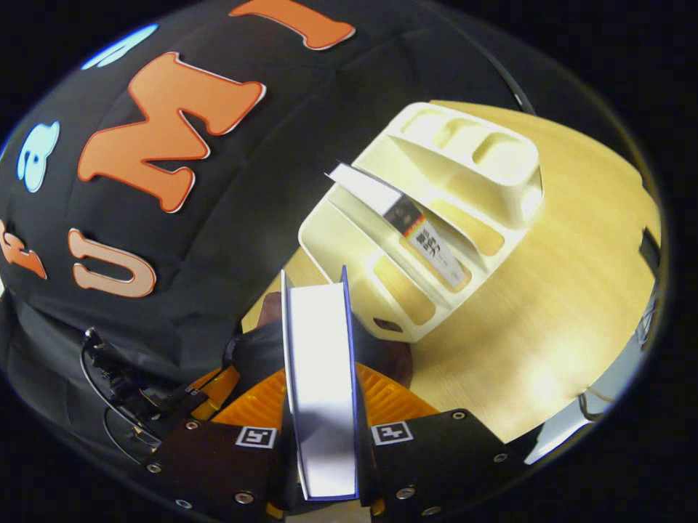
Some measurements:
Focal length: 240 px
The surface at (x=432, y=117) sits 0.30 metres from the camera.
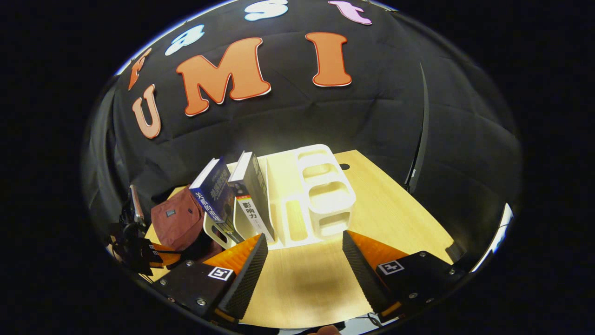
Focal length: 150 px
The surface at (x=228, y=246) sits 0.35 metres from the camera.
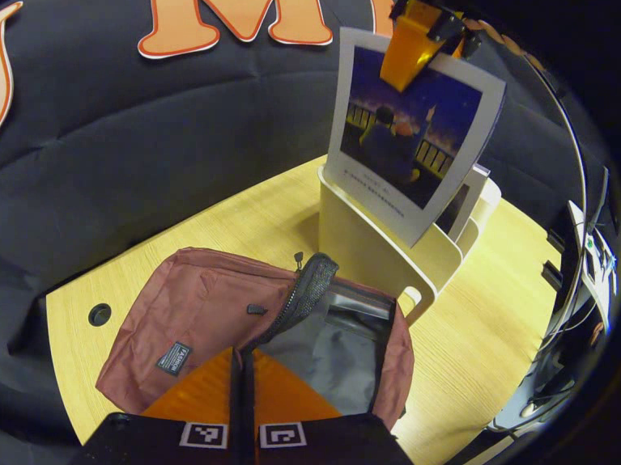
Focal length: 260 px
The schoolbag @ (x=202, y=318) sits 0.30 metres from the camera.
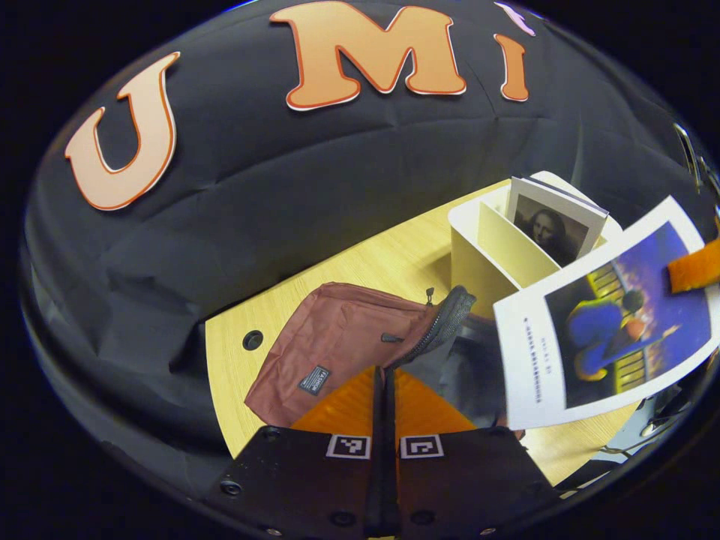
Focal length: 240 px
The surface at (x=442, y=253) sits 0.55 metres from the camera.
